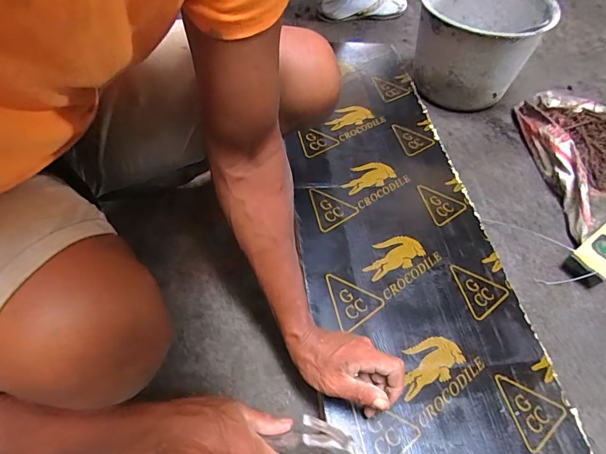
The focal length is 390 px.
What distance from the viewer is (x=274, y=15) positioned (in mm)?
310

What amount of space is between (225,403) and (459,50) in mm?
744

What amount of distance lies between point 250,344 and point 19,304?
1.179 feet

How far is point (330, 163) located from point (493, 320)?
1.227 ft

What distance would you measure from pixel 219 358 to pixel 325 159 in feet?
1.280

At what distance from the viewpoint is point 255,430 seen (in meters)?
0.397

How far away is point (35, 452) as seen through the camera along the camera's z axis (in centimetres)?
27.9

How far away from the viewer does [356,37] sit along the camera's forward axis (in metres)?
1.060

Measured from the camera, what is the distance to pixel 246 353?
55.1cm

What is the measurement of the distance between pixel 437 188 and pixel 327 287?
302mm

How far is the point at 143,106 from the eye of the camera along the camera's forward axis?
1.472ft

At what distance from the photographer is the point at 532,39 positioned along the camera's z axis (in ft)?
2.411

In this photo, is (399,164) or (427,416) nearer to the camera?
(427,416)

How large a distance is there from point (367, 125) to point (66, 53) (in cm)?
61.6

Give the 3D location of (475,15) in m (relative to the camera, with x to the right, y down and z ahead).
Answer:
(0.394, -0.480, 0.910)

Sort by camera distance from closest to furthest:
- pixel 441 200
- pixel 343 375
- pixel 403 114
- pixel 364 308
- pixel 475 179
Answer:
pixel 343 375
pixel 364 308
pixel 441 200
pixel 475 179
pixel 403 114

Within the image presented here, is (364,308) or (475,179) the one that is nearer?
(364,308)

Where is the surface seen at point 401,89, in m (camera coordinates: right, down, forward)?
(0.219, -0.302, 0.878)

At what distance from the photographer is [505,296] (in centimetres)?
57.2

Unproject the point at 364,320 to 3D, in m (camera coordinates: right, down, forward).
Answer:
(0.085, 0.132, 0.535)

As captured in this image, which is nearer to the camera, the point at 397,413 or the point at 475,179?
the point at 397,413

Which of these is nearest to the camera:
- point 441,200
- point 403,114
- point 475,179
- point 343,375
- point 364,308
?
point 343,375

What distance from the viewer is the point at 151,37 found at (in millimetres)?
321
